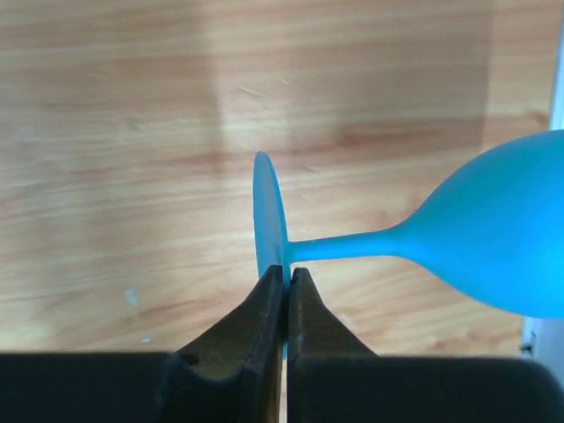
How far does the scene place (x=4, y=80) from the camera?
0.227 m

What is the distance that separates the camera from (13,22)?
22.0 cm

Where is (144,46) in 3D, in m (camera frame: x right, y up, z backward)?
(-0.071, 0.085, -0.234)

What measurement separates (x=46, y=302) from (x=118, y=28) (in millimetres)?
162

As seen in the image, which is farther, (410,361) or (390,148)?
(390,148)

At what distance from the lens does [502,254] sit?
0.418 ft

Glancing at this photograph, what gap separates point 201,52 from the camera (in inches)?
9.48

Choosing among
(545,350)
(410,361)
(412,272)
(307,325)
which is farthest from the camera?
(545,350)

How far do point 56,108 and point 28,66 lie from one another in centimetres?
2.2

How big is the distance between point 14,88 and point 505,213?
0.762 feet

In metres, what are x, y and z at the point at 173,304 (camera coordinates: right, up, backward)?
(-0.069, -0.059, -0.286)

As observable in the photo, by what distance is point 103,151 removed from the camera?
9.74 inches

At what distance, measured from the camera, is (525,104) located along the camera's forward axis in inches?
11.40

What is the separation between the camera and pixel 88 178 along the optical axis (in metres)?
0.251

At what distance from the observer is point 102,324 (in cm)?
28.1

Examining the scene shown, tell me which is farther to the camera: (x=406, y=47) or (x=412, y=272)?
(x=412, y=272)

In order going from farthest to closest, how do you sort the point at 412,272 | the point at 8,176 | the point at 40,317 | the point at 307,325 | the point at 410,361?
the point at 412,272 > the point at 40,317 > the point at 8,176 > the point at 307,325 > the point at 410,361

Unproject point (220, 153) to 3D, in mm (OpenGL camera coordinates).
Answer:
(-35, 33, -261)

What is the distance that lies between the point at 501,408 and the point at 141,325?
0.930ft

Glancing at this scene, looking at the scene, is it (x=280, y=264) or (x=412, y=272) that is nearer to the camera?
(x=280, y=264)

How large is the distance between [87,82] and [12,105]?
3.8cm

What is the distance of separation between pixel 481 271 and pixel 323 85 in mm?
161

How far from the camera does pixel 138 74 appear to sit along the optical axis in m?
0.238
